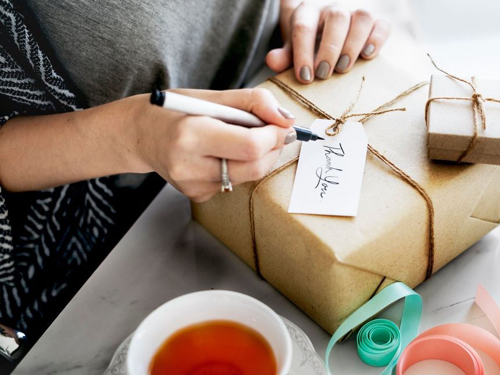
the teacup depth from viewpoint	58 centimetres.
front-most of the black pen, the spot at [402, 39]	The black pen.
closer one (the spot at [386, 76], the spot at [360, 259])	The spot at [360, 259].
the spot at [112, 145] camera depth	65 centimetres.
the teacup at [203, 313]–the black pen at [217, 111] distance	14 centimetres.
